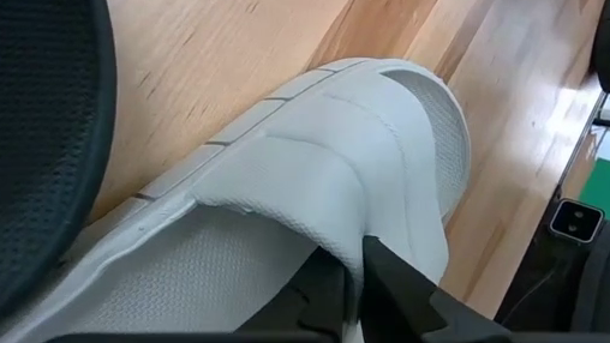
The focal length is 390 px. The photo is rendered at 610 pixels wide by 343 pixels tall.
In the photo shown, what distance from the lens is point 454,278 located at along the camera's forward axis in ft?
0.996

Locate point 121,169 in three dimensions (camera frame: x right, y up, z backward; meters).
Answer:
(-0.051, 0.000, -0.110)

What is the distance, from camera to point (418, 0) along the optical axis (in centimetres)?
18.1

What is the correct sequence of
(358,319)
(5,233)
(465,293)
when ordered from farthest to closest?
(465,293) > (358,319) > (5,233)

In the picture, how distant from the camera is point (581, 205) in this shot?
0.422 meters

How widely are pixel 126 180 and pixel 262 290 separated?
0.180 feet

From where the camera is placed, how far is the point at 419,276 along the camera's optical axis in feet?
0.256

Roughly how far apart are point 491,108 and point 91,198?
259mm

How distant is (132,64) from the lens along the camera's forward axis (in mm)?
105

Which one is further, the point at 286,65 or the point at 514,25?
the point at 514,25

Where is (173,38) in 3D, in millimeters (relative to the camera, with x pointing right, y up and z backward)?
(-36, 37, -111)

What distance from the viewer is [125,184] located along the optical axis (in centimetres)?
11.2

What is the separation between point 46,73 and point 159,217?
0.039 meters

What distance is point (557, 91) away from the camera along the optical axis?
1.178ft

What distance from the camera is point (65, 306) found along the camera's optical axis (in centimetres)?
9.4

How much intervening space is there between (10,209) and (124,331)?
5.1 centimetres

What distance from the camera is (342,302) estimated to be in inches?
2.75

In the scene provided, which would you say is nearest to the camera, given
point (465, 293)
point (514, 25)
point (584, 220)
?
point (514, 25)

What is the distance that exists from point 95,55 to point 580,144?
0.559m

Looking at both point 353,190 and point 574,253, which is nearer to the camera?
point 353,190

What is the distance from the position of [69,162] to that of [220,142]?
4.5 cm

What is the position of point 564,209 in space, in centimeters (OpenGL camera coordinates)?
(29.9, -4.3, -43.0)
